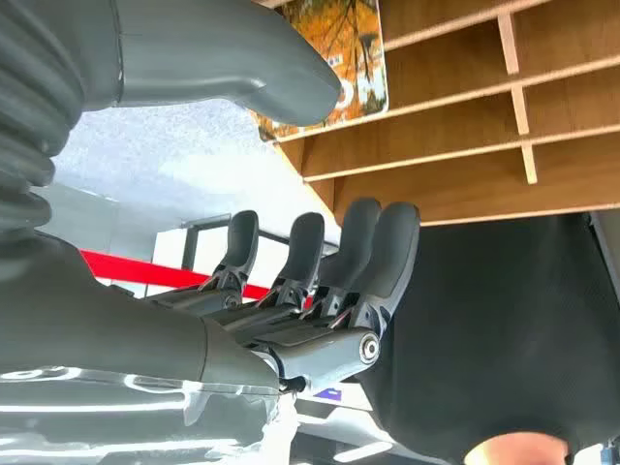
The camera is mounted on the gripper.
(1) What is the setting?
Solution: It is a bright indoor space with a wooden shelf unit and a light grey speckled surface.
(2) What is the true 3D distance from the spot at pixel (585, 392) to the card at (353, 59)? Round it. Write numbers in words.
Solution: Forty-five centimetres
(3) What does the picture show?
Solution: A dark grey robotic hand is in front of a wooden shelf unit, with a card or sign printed with orange autumn trees at the top and a person in black clothing at the lower right.
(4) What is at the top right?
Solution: a wooden shelf unit with compartments
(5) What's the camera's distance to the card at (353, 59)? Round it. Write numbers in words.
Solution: Fifteen centimetres
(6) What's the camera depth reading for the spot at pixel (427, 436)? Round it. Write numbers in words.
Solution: Forty-eight centimetres
